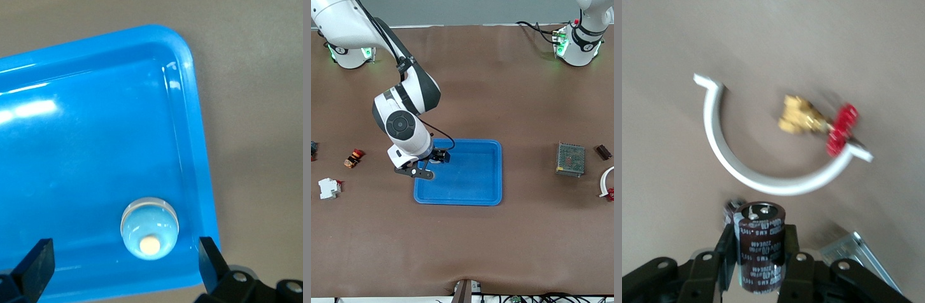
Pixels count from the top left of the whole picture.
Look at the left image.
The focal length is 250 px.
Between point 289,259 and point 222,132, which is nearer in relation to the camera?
point 222,132

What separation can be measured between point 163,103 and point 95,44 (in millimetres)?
84

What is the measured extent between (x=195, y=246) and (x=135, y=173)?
10.7 centimetres

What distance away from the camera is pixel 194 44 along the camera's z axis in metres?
0.24

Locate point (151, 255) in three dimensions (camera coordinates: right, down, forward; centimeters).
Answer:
(0.0, 10.3, 24.2)

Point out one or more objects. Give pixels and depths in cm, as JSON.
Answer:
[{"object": "bell", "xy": [150, 226], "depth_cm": 24.2}]

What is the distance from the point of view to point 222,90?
249 mm

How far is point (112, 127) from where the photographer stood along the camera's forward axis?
0.25 m

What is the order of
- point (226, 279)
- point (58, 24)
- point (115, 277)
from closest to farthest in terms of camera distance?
point (226, 279)
point (58, 24)
point (115, 277)

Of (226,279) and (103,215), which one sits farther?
(103,215)

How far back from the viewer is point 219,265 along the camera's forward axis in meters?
0.12

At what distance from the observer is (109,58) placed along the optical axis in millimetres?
226

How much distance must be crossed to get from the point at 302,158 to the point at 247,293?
0.21 metres

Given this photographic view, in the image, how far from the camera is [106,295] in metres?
0.27

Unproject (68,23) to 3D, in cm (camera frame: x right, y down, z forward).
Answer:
(-8.1, -12.4, 23.5)

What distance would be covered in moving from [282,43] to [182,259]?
246 millimetres

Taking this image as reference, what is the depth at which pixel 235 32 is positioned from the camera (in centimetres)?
23.7

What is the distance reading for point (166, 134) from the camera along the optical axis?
0.839 feet
